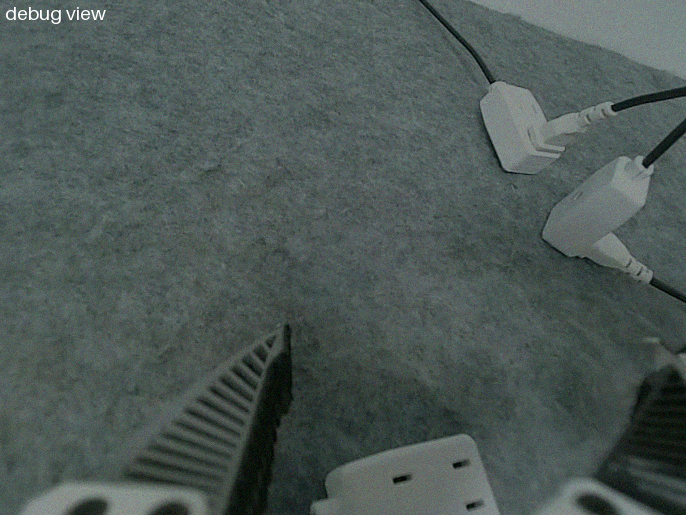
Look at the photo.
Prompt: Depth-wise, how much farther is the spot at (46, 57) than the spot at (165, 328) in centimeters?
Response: 4.3 cm

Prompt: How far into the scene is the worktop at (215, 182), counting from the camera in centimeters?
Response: 20.4 cm

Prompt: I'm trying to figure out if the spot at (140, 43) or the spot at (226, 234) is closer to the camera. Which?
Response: the spot at (226, 234)

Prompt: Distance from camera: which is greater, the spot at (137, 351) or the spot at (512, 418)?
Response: the spot at (512, 418)

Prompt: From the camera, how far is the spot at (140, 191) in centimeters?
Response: 18.9 cm

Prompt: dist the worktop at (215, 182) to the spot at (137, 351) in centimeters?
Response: 7.9 cm

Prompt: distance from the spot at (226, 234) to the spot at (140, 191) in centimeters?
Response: 3.7 cm

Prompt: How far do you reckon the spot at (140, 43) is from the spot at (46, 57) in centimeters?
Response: 4.3 cm

